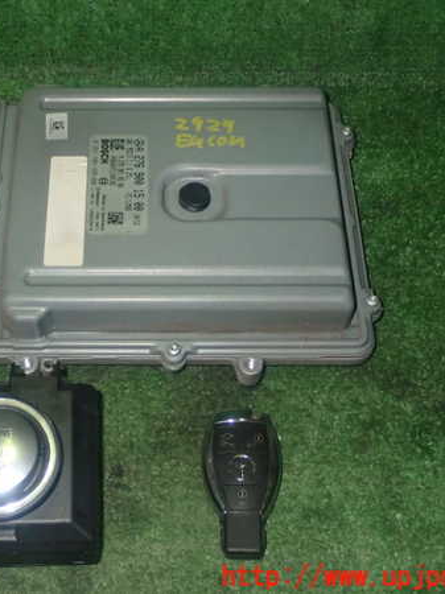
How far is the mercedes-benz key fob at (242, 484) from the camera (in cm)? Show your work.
Endpoints: (242, 411), (242, 559)
Physical size ≈ 7.8 cm
Size in pixels = 559 - 411 = 148 px
Focal length ≈ 1010 px
Distance = focal length * physical size / size in pixels = 1010 * 7.8 / 148 = 53.2 cm
